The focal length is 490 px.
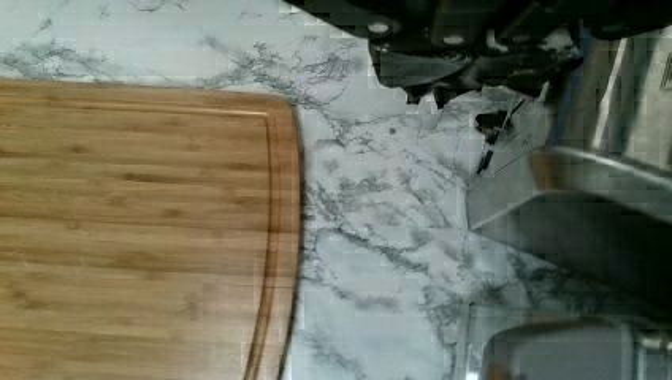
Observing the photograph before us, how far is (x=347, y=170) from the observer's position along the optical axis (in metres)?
0.44

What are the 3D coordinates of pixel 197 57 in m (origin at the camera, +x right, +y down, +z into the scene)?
(-0.138, -0.120, 0.462)

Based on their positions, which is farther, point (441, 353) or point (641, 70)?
point (441, 353)

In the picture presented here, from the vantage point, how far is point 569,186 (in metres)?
0.26

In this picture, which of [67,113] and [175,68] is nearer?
[67,113]

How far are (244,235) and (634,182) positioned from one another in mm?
282

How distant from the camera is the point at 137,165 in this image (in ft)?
1.37

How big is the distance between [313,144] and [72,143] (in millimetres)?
207

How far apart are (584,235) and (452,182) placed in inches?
5.56

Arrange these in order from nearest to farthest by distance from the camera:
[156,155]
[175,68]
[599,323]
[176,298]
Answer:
[599,323], [176,298], [156,155], [175,68]

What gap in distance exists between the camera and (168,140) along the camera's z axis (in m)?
0.42

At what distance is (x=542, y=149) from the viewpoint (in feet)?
0.91

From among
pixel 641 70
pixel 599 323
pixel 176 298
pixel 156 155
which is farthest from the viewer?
pixel 156 155

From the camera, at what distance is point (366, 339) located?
0.41 metres

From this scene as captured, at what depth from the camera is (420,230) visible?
1.405 ft

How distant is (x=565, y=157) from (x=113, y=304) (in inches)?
13.71

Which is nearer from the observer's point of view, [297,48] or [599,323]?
[599,323]

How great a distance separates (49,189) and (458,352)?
14.07 inches

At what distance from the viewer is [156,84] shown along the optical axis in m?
0.46

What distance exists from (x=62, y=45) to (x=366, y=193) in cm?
32.0

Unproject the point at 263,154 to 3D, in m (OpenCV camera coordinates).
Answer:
(-0.069, -0.027, 0.423)

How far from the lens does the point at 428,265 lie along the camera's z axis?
1.382ft

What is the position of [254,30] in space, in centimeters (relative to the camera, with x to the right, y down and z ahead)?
(-8.5, -14.8, 46.9)
